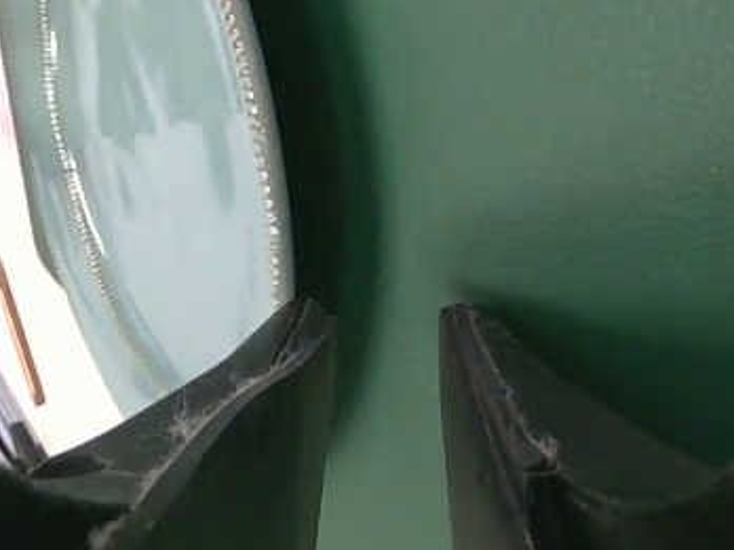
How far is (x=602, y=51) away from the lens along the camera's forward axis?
0.362 feet

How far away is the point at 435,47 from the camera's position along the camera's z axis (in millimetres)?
138

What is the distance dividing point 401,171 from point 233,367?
6.5 cm

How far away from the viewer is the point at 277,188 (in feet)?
0.518

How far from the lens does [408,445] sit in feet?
0.596

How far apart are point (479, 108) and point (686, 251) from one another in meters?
0.043

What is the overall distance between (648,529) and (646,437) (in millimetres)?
43

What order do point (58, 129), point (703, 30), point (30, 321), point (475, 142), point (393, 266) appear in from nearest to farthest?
point (703, 30) → point (475, 142) → point (393, 266) → point (58, 129) → point (30, 321)

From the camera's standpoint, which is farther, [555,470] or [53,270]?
[53,270]

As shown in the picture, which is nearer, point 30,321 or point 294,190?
point 294,190

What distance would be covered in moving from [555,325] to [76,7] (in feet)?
0.714

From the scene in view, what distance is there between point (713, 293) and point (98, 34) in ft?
0.733

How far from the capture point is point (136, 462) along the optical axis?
0.075 meters

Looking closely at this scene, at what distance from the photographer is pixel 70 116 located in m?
0.311

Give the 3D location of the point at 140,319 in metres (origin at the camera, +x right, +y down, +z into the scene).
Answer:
(-0.079, 0.015, 0.296)

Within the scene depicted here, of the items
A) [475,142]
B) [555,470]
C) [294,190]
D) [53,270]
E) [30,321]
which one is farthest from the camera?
[30,321]

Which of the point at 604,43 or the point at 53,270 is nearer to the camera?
the point at 604,43

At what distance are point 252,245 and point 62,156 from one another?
6.36 inches

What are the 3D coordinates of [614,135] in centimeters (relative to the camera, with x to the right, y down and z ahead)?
(3.4, -1.9, 11.2)

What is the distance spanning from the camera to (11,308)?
2.017ft

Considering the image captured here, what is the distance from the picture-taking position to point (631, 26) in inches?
4.14

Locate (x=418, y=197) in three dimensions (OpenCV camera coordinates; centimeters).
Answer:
(1.0, -1.5, 15.4)

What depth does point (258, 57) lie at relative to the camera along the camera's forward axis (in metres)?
0.153
